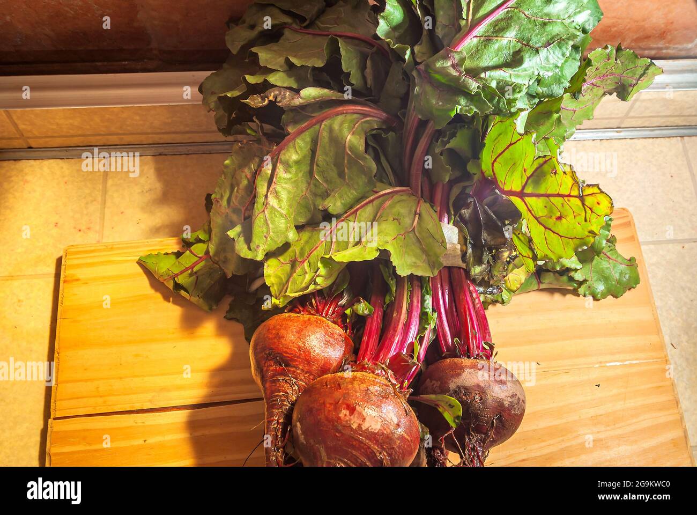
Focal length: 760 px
<question>how wide the golden beetroot at (293, 367) is?</question>
<answer>68 mm.</answer>
<question>How wide is the red beet stem at (374, 317), for grasping purposes?</question>
<answer>11 mm.</answer>
